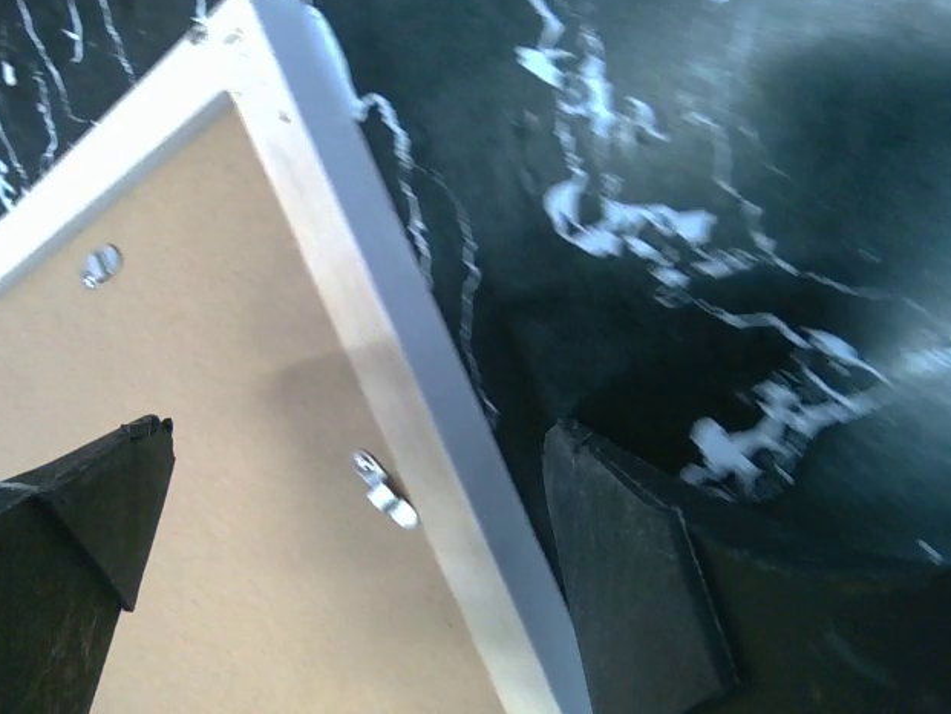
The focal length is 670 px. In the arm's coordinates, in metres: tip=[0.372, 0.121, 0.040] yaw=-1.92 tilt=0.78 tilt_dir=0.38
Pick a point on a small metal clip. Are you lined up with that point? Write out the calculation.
Small metal clip: at (383, 498)
Going straight down, the gripper lands at: (370, 420)
Error right in the picture ≈ -0.003 m
Error up in the picture ≈ -0.027 m
Picture right, in the arm's axes = (cos(yaw), sin(yaw)) = (cos(-1.92), sin(-1.92)) = (-0.342, -0.940)
Picture up, in the arm's axes = (-sin(yaw), cos(yaw)) = (0.940, -0.342)
Move = error right × picture right + error up × picture up = -0.003 × (-0.342, -0.940) + (-0.027) × (0.940, -0.342) = (-0.024, 0.012) m
Target = tip + move = (0.372, 0.121) + (-0.024, 0.012) = (0.348, 0.133) m
Length of the move = √((-0.024)² + 0.012²) = 0.027 m
Lined up (within 0.02 m)? 0.027 ≥ 0.02, so no
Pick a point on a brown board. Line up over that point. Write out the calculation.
Brown board: at (297, 618)
Going straight down, the gripper lands at: (370, 420)
Error right in the picture ≈ -0.034 m
Error up in the picture ≈ -0.078 m
Picture right, in the arm's axes = (cos(yaw), sin(yaw)) = (cos(-1.92), sin(-1.92)) = (-0.342, -0.940)
Picture up, in the arm's axes = (-sin(yaw), cos(yaw)) = (0.940, -0.342)
Move = error right × picture right + error up × picture up = -0.034 × (-0.342, -0.940) + (-0.078) × (0.940, -0.342) = (-0.062, 0.059) m
Target = tip + move = (0.372, 0.121) + (-0.062, 0.059) = (0.310, 0.180) m
Length of the move = √((-0.062)² + 0.059²) = 0.086 m
Lined up before the move (within 0.02 m)? 0.086 ≥ 0.02, so no
